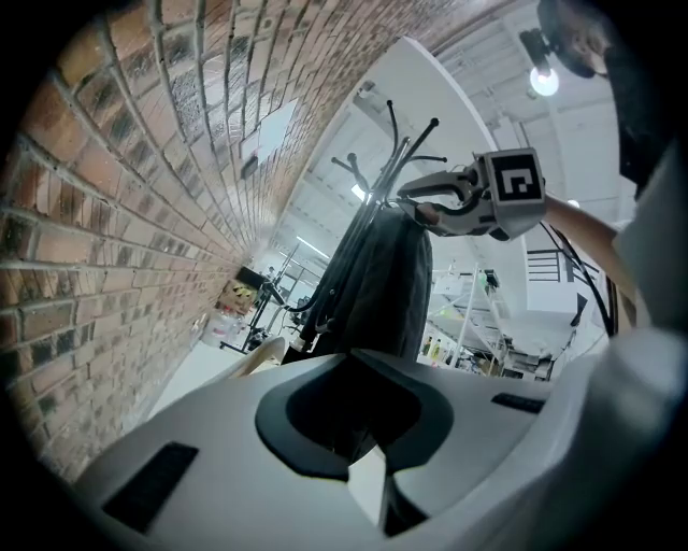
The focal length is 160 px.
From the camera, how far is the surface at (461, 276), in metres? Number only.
1.40
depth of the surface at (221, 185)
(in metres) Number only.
0.46
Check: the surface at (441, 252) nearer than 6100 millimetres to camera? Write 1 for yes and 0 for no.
1
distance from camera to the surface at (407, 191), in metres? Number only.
0.21
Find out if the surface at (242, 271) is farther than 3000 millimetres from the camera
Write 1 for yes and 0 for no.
0
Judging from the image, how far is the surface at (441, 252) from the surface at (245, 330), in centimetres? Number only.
352
